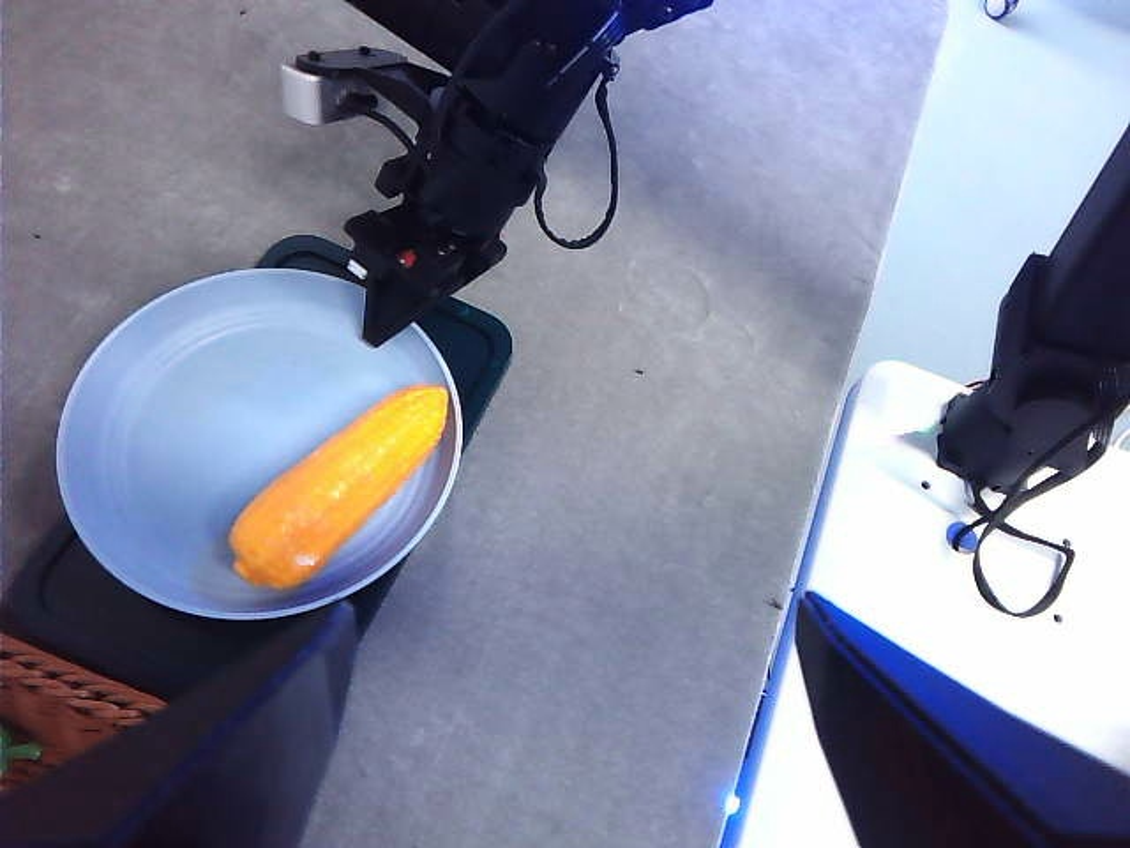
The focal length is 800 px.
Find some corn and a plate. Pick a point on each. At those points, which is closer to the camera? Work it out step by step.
Corn: pixel (338, 486), depth ≈ 40.2 cm
Plate: pixel (179, 391), depth ≈ 45.1 cm
Comparison: 40.2 < 45.1
Closer to the camera: corn
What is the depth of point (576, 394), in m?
0.504
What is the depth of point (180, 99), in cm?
55.2
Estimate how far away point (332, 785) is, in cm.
39.0
